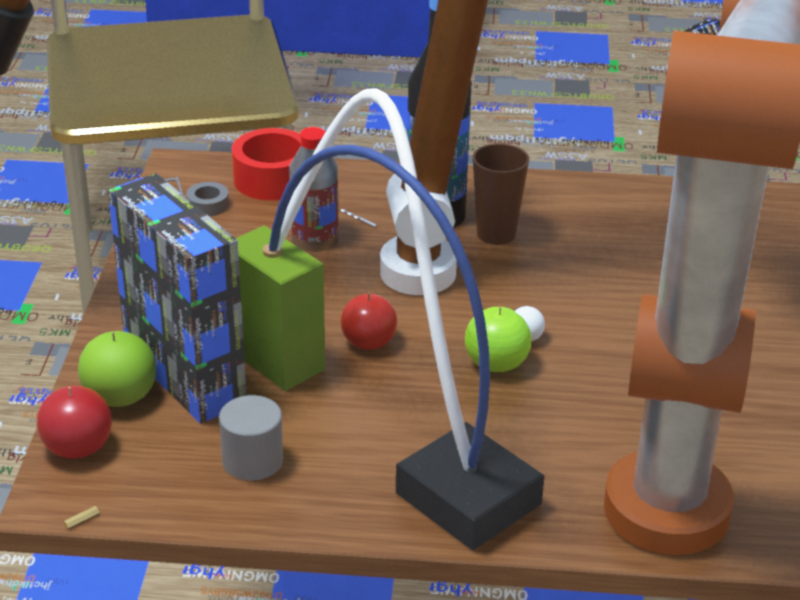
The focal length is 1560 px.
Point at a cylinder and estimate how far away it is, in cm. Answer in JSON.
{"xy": [251, 437], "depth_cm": 152.4}
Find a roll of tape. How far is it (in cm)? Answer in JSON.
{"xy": [264, 162], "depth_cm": 205.3}
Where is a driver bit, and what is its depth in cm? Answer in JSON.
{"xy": [81, 517], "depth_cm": 150.2}
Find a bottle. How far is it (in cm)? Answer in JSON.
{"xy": [319, 200], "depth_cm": 185.0}
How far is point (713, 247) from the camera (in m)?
1.25
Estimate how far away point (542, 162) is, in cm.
354.6
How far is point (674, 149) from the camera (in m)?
1.17
